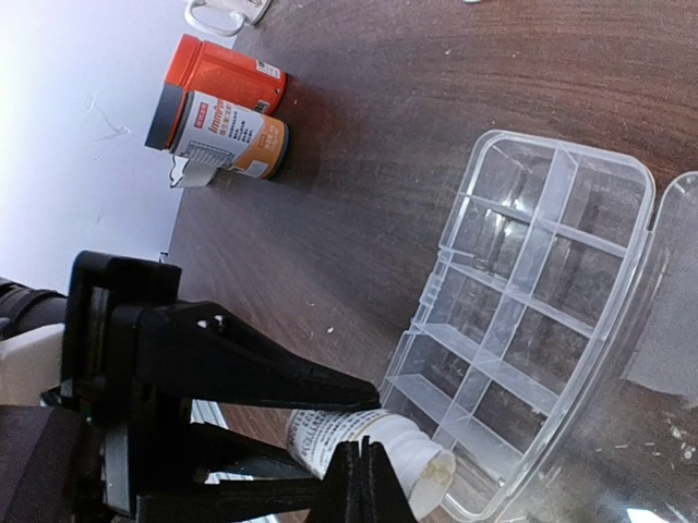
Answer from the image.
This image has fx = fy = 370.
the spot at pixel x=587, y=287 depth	102 millimetres.
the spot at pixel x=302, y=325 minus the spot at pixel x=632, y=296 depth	136 millimetres.
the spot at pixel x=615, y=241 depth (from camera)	96 millimetres.
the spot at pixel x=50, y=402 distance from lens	87 millimetres.
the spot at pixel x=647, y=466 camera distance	74 millimetres.
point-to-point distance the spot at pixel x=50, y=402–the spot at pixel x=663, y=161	213 millimetres.
